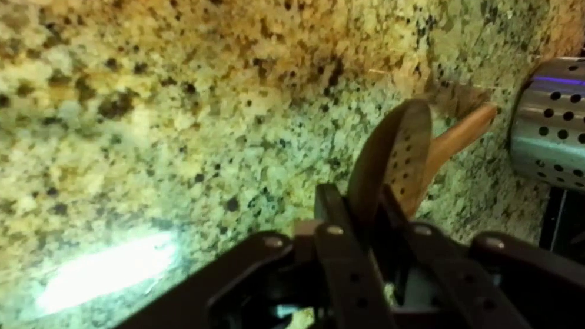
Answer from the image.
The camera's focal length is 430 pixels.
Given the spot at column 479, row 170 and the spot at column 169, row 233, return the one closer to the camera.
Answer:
the spot at column 169, row 233
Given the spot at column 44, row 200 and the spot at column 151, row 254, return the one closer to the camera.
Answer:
the spot at column 44, row 200
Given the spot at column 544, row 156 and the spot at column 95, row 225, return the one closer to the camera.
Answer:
the spot at column 95, row 225
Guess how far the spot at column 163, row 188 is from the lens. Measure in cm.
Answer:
20.7 centimetres
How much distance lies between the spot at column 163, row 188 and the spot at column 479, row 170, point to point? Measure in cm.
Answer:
29.3 centimetres
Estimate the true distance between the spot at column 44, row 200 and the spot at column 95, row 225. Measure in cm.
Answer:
2.4 centimetres
